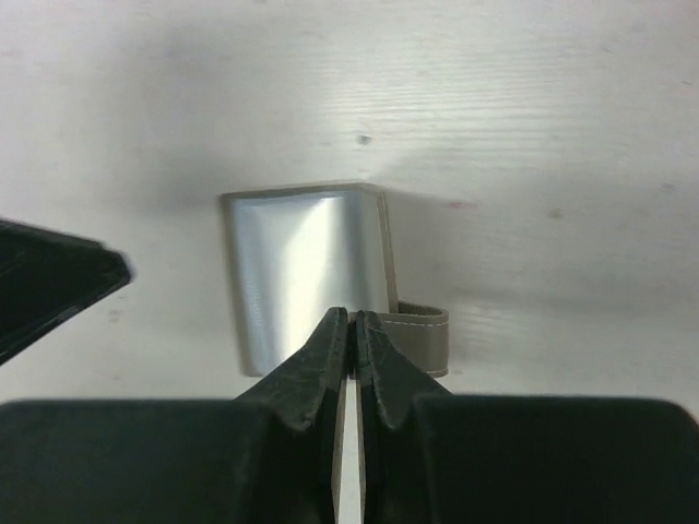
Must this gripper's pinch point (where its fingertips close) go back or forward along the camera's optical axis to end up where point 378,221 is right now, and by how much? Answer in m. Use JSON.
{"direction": "forward", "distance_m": 0.083}

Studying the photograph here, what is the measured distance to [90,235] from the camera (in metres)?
0.30

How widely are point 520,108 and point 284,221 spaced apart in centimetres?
12.3

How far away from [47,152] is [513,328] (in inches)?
11.73

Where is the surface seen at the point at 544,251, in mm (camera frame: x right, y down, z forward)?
(87, -5, 210)

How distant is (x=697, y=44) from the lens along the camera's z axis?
176mm

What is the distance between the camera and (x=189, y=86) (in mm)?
256

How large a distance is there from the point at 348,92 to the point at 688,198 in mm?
153

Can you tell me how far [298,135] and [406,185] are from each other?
0.06 meters

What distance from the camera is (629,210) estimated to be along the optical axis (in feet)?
0.64

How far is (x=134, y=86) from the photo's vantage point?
0.882 feet

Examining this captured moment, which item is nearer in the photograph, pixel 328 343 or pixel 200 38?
pixel 328 343

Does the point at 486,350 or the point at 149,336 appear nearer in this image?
the point at 486,350

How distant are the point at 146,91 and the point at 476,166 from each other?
18.7 centimetres

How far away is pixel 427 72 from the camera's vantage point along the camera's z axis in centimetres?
21.2

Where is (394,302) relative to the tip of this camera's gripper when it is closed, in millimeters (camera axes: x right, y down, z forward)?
(22, 2, 87)

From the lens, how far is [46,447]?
0.104 ft

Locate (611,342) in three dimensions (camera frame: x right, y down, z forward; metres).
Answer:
(0.117, 0.036, 0.207)

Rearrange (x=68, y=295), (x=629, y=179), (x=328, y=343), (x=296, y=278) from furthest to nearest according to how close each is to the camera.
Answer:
(x=296, y=278), (x=629, y=179), (x=68, y=295), (x=328, y=343)

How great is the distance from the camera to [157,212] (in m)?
0.28

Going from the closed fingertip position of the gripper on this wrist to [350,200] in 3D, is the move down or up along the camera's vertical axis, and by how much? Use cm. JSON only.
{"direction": "up", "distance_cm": 4.8}

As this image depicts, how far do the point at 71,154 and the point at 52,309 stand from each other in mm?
167

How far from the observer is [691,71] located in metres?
0.18

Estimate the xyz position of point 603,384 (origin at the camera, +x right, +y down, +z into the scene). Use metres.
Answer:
(0.116, 0.056, 0.212)

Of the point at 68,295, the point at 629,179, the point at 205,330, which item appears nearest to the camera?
the point at 68,295

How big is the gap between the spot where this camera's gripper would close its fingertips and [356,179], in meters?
0.10

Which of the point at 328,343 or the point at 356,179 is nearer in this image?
the point at 328,343
